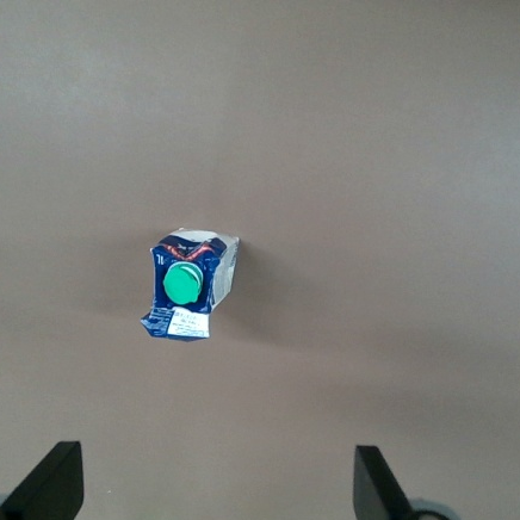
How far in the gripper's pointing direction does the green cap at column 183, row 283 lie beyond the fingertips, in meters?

0.224 meters

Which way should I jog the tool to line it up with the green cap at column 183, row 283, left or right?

left

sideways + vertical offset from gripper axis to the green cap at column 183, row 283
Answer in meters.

0.045 meters to the left / 0.038 meters up

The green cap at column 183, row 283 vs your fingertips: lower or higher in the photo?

higher

